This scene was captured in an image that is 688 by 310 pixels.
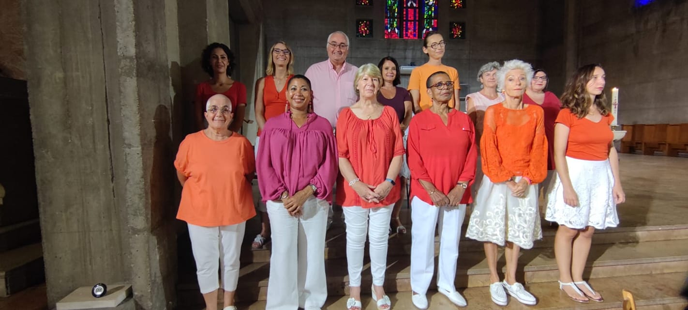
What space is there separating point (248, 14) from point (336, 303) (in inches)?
311

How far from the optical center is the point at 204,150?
2264 millimetres

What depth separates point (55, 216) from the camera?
7.88 feet

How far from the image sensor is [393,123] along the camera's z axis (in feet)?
7.98

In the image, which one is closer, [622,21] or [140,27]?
[140,27]

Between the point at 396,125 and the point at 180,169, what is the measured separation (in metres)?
1.58

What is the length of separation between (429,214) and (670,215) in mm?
3718

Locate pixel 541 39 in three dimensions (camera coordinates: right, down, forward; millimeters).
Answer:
(9499, -5559, 15812)

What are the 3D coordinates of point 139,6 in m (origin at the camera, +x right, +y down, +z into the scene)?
(-1.44, -1.05, 2.31)

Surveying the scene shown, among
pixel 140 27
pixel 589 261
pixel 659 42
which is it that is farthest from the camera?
pixel 659 42

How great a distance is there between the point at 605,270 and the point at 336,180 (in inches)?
107

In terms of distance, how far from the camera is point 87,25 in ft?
7.68

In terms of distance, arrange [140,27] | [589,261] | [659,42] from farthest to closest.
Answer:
[659,42] → [589,261] → [140,27]

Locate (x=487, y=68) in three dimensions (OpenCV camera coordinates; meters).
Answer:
(1.37, -0.83, 3.14)

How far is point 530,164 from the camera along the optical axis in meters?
2.48

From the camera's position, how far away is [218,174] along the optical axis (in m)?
2.27

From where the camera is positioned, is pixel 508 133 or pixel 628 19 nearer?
pixel 508 133

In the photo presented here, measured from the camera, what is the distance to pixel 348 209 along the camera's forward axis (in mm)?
2410

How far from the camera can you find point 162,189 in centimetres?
254

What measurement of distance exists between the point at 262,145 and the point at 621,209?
4738 millimetres

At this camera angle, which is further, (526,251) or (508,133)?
(526,251)

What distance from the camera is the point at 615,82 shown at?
13.4m

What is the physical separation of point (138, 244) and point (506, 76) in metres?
3.00
